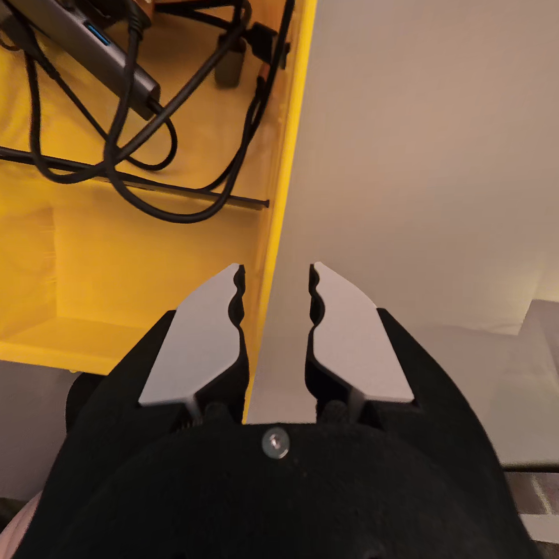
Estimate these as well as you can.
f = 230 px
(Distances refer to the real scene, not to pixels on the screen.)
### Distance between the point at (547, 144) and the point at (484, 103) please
6.5 cm.

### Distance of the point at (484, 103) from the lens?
19.0 cm.

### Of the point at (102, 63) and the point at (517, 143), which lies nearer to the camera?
The point at (102, 63).

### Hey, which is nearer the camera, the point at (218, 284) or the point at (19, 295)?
The point at (218, 284).

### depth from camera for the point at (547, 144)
19.6 cm.

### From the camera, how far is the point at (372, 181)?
20.3 cm.

